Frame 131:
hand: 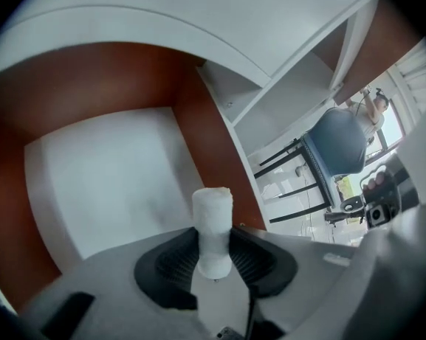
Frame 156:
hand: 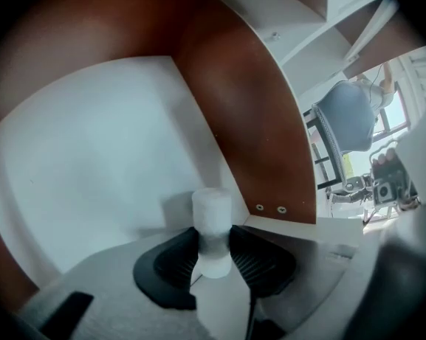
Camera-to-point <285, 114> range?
8.5 centimetres.
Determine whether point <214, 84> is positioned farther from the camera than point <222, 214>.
Yes.
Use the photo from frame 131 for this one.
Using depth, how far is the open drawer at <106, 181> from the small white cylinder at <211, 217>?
15.1 centimetres.
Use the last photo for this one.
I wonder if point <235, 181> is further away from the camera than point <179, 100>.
Yes.
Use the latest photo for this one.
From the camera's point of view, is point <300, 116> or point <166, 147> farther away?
Point <166, 147>.
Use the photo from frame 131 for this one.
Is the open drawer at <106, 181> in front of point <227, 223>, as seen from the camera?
No.
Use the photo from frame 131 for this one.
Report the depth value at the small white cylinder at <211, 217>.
8.9 centimetres.
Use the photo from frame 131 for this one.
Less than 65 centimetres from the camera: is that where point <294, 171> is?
No.
